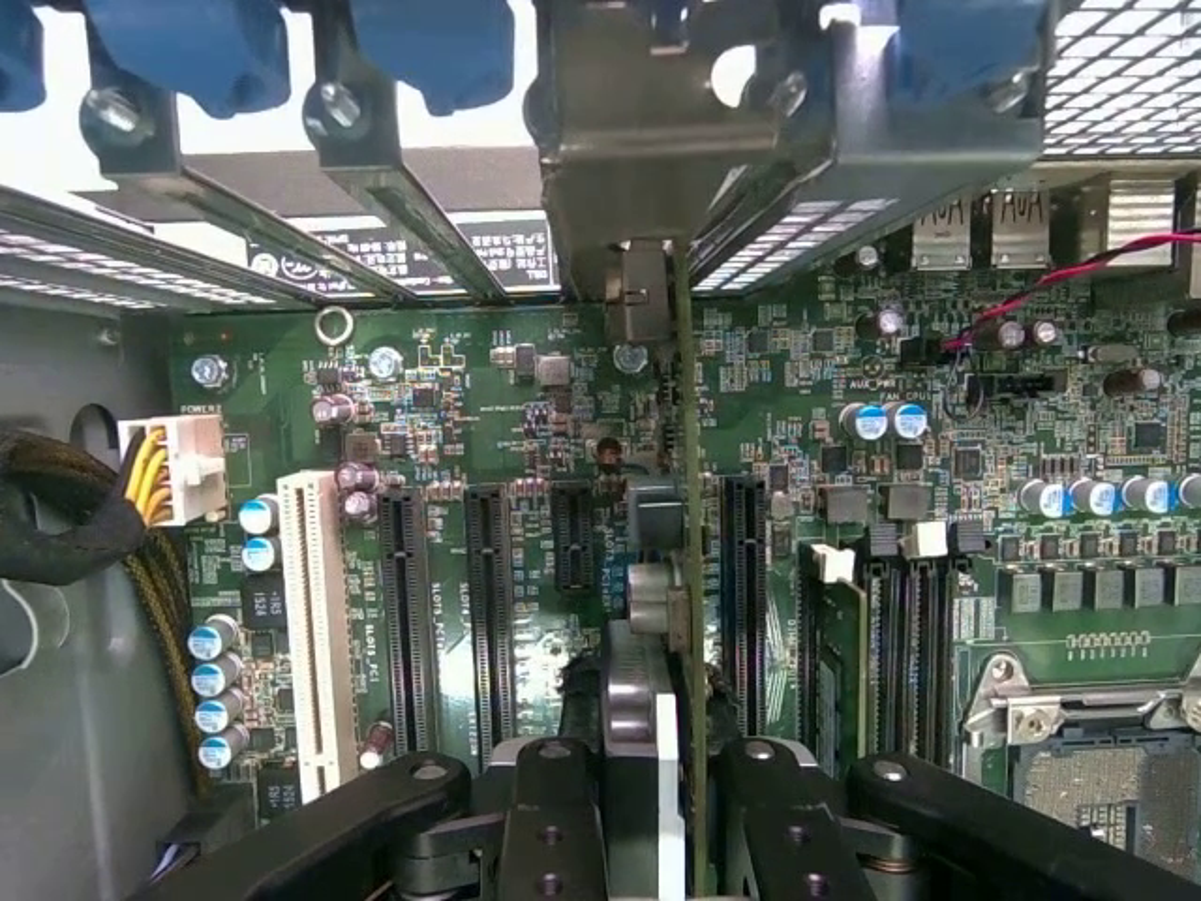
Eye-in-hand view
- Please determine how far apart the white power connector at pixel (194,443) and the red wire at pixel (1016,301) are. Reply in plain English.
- Measured in 3D, the distance from the white power connector at pixel (194,443) to the red wire at pixel (1016,301) is 17.7 cm.
